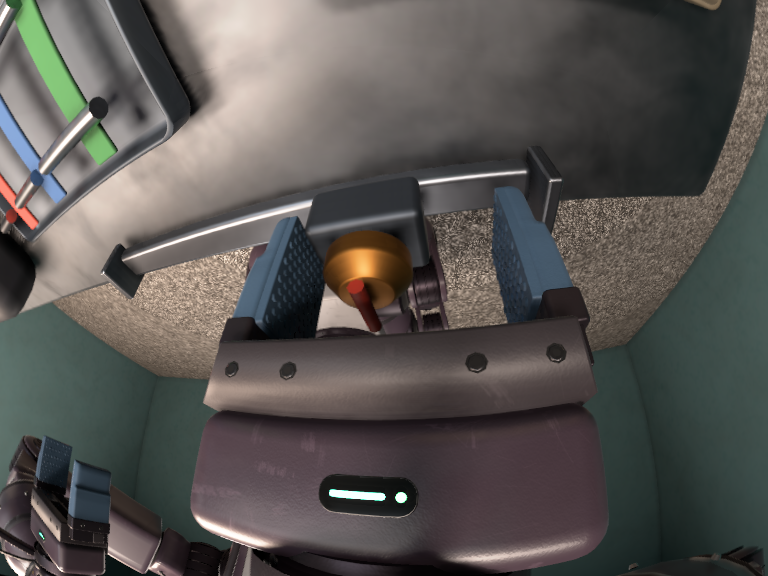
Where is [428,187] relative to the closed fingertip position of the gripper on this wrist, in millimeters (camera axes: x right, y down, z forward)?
(14, -24, 7)

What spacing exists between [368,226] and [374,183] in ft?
0.079

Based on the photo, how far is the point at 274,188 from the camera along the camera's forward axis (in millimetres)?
157

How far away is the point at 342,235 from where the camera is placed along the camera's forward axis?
124 mm

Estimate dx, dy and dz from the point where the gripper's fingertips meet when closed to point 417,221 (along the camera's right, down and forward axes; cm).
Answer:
(0.6, -0.3, -1.1)

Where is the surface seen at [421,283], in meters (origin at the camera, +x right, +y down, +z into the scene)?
(0.079, -0.009, 0.646)

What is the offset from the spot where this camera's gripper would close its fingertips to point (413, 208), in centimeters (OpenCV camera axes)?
(0.4, -0.8, -1.3)

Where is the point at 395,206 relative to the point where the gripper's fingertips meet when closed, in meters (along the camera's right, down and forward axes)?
(-0.002, -0.009, -0.011)

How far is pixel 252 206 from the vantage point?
0.155 m

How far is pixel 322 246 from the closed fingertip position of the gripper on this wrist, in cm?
3.4

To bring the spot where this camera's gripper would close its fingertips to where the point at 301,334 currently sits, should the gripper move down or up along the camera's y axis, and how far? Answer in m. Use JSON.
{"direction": "down", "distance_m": 0.041}

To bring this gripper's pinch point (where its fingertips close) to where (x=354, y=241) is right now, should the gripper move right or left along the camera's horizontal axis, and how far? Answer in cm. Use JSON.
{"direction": "left", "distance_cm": 1.8}

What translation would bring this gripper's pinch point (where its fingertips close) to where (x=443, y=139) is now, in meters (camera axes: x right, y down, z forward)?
(0.021, -0.048, 0.004)

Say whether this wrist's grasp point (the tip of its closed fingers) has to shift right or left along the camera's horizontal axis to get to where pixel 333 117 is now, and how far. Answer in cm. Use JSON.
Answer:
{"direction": "left", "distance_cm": 3.0}

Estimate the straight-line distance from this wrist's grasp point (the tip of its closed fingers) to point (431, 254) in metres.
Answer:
0.593

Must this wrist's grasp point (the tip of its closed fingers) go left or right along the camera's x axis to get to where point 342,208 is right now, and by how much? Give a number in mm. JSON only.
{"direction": "left", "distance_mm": 24}

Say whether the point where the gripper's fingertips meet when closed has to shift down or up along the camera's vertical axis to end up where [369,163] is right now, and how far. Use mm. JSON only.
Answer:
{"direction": "up", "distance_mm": 39}

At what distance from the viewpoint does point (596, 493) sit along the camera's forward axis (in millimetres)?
38

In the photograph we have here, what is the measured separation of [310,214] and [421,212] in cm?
4.8
